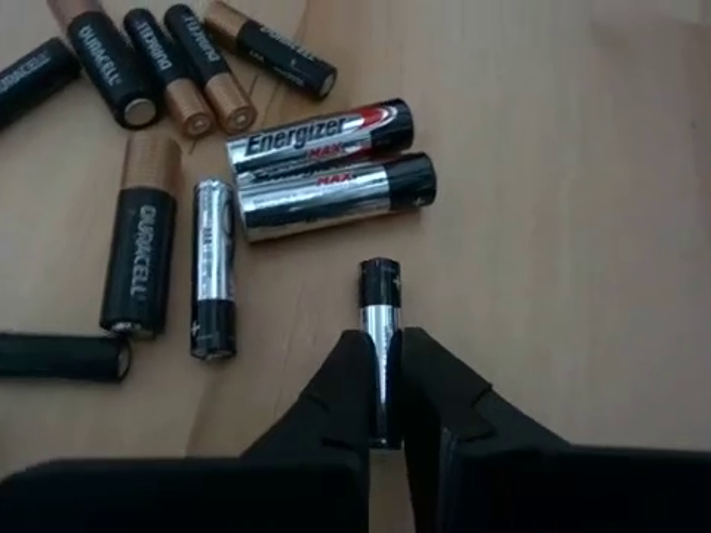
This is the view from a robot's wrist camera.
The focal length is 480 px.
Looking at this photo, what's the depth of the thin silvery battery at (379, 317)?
4.2 in
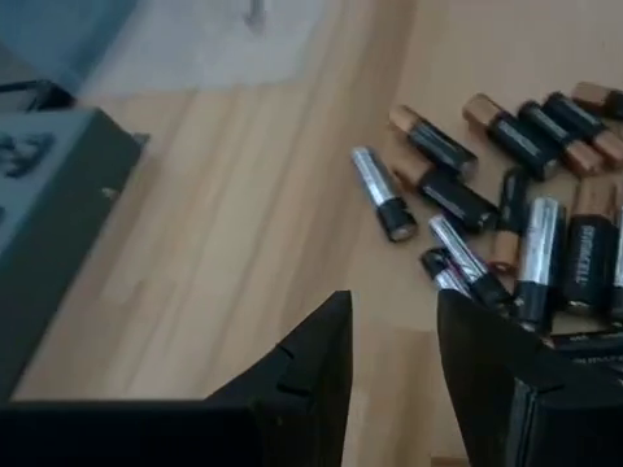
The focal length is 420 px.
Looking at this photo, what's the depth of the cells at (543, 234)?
5.5 in
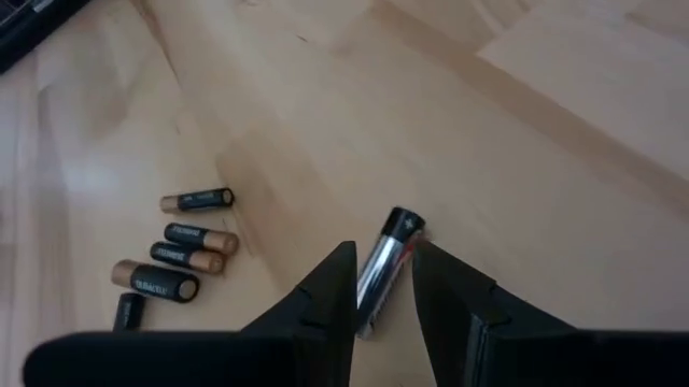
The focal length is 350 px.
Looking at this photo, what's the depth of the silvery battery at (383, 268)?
4.9 in
